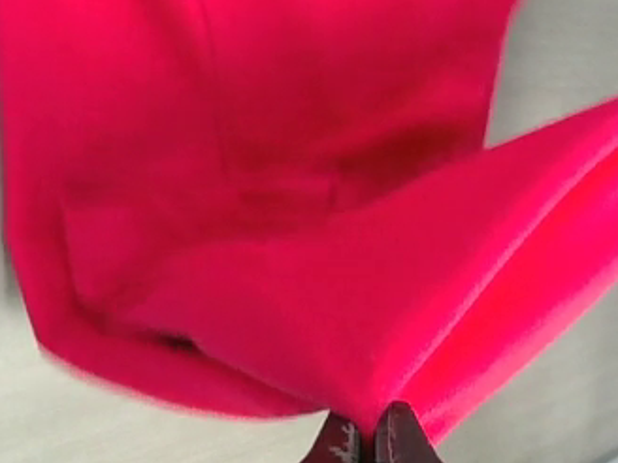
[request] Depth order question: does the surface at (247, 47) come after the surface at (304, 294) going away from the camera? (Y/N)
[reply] Y
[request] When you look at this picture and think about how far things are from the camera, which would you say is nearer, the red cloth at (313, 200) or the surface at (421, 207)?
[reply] The surface at (421, 207)
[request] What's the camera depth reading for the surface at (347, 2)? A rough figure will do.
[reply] 12 in
